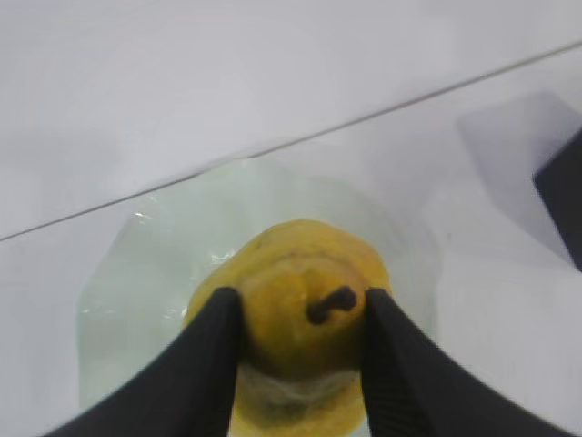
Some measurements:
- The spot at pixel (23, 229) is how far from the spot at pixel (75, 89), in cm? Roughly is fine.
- 13 centimetres
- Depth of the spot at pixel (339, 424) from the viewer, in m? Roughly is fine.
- 0.13 metres
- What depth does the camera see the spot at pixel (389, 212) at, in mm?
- 329 millimetres
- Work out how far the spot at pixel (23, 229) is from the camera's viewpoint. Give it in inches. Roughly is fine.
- 14 inches
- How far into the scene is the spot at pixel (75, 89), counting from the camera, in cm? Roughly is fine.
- 40 centimetres
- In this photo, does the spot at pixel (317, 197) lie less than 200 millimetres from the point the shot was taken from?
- nope
